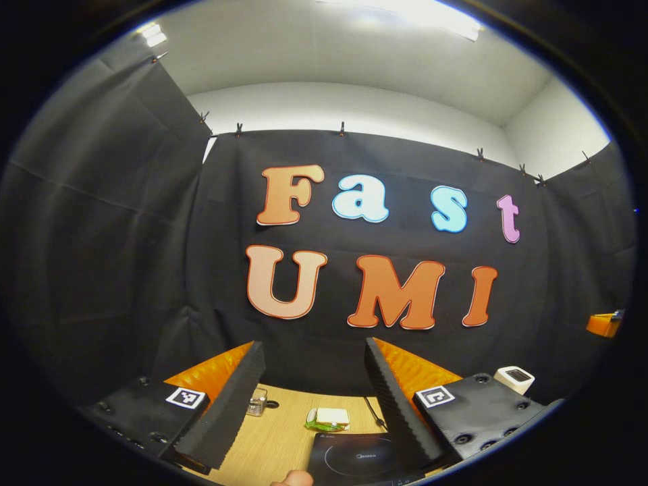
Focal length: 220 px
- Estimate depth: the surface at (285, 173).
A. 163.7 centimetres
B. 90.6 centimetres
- B
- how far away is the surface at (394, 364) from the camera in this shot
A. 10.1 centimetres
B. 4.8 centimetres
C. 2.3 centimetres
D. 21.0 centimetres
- A
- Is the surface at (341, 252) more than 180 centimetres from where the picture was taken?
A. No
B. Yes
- A
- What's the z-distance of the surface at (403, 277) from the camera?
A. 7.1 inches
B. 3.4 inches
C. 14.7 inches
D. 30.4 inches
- D
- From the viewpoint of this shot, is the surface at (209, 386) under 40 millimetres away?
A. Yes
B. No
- B
